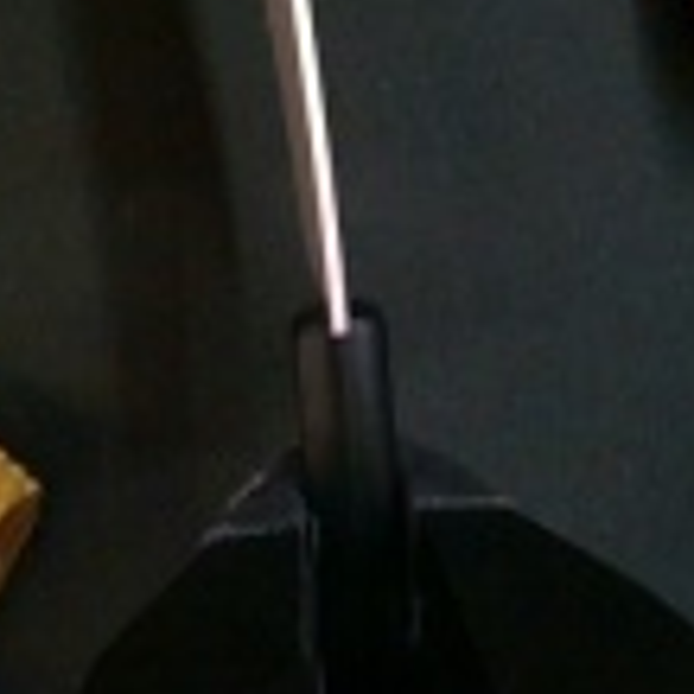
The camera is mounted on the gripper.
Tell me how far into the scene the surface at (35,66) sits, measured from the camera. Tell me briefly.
The z-distance from the camera to the surface at (35,66) is 18.0cm.
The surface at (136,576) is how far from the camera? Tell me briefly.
Along the camera's viewing axis, the surface at (136,576) is 19.0cm out.
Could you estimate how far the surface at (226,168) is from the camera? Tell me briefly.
Measured from the camera, the surface at (226,168) is 18.7cm away.
